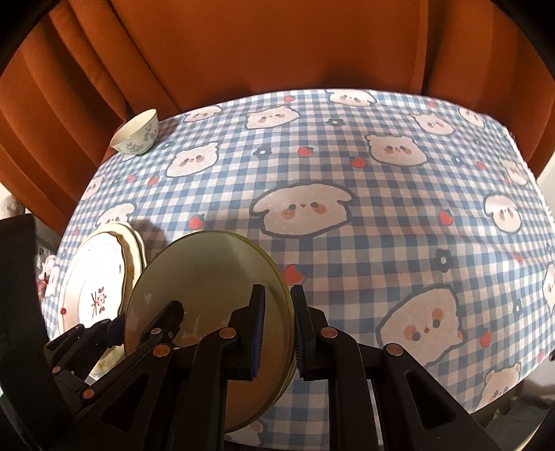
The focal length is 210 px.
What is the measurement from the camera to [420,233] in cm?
20.3

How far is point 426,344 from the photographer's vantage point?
0.489ft

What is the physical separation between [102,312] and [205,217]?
0.186 meters

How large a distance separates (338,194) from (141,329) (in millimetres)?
241

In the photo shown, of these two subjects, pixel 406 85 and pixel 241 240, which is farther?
pixel 406 85

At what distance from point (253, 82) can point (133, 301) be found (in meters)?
0.471

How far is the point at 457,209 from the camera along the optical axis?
0.207 metres

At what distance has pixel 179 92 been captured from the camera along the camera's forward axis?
1.269 feet

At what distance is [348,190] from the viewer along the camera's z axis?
0.246 meters

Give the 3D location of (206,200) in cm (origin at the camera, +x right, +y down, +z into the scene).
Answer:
(-9.4, -5.1, 27.5)

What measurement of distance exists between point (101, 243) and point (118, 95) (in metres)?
0.395

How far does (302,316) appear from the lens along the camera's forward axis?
8.8 centimetres

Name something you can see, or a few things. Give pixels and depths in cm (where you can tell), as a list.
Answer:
- large olive-green bowl (212, 278): 13.8 cm
- orange curtain (278, 45)

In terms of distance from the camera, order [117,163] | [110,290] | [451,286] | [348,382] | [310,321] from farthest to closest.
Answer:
1. [117,163]
2. [110,290]
3. [451,286]
4. [310,321]
5. [348,382]

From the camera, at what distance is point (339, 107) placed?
344 millimetres

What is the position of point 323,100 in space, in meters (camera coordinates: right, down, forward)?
(0.099, -0.283, 0.365)

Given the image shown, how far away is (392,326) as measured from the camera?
0.166 meters

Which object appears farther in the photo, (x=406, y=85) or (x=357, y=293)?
(x=406, y=85)
